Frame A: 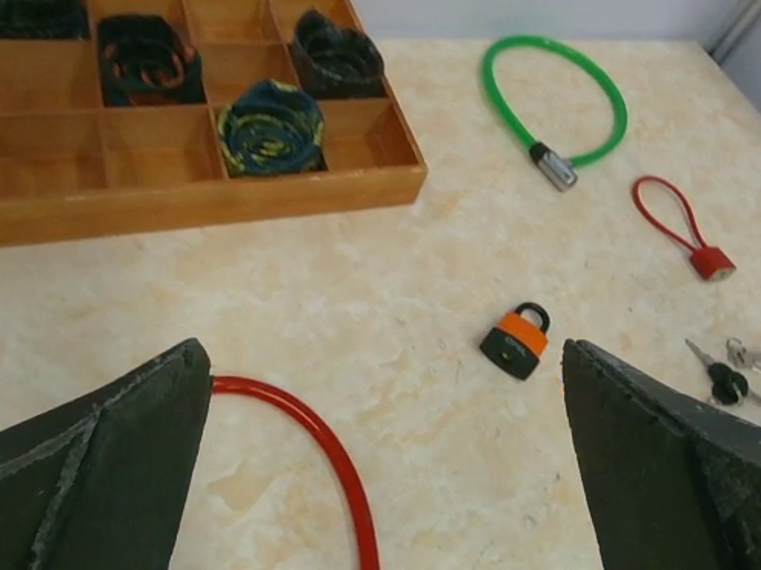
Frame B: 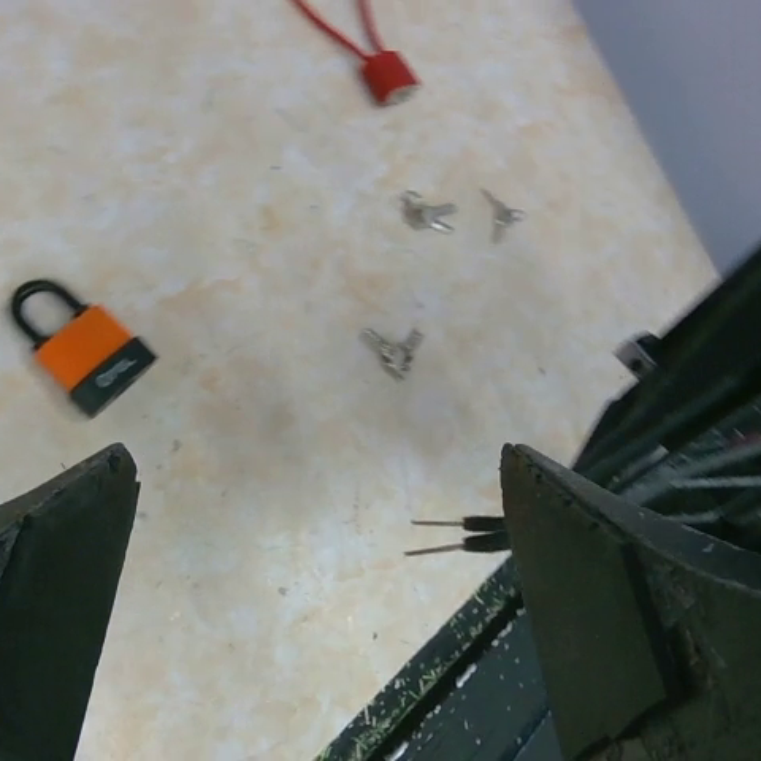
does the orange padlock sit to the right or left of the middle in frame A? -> right
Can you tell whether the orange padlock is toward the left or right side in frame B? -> left
